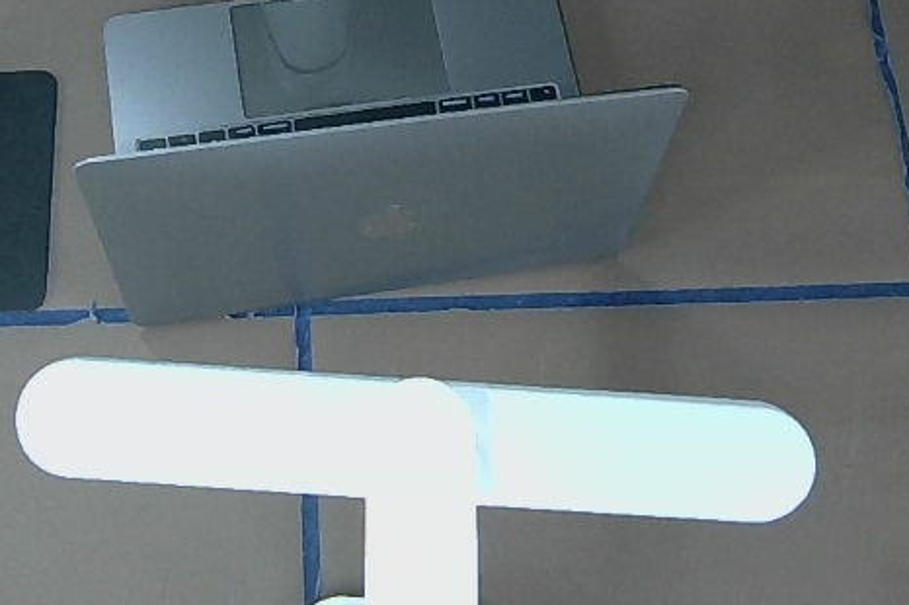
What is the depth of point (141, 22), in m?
0.905
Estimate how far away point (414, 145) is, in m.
0.669
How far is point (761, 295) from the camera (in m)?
0.850
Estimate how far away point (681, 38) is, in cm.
92.5
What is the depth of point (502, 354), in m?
0.830
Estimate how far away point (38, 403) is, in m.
0.461
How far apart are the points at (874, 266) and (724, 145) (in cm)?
12.2
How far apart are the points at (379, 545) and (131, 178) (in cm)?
27.3
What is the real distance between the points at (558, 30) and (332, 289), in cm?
24.1
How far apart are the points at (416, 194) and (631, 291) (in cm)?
20.4
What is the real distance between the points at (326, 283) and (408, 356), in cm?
6.8
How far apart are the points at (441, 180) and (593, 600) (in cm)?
26.7
